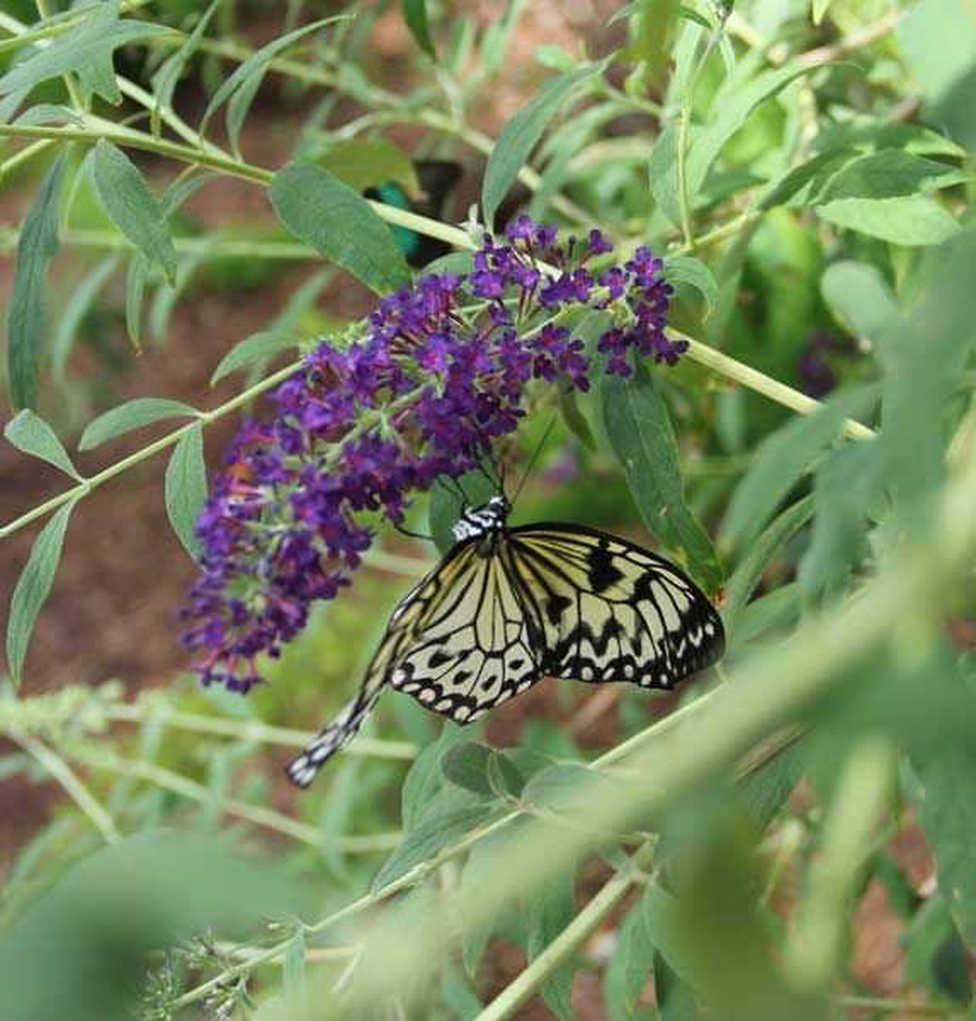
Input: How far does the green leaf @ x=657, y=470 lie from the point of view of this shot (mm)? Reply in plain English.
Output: The estimated depth of the green leaf @ x=657, y=470 from the camera is 459 mm.
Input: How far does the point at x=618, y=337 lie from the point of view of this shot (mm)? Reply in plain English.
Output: The estimated depth of the point at x=618, y=337 from the camera is 448 mm.
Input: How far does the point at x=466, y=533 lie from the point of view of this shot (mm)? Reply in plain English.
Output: The estimated depth of the point at x=466, y=533 from the camera is 484 mm.
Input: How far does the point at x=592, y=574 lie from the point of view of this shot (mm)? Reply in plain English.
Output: The estimated depth of the point at x=592, y=574 from the camera is 508 mm.
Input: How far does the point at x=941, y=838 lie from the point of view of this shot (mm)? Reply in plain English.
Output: The estimated depth of the point at x=941, y=838 from the camera is 411 mm.
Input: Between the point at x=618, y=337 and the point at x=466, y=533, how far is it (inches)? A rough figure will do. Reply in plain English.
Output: Measured in 3D, the distance from the point at x=466, y=533 to the point at x=618, y=337 is 3 in.
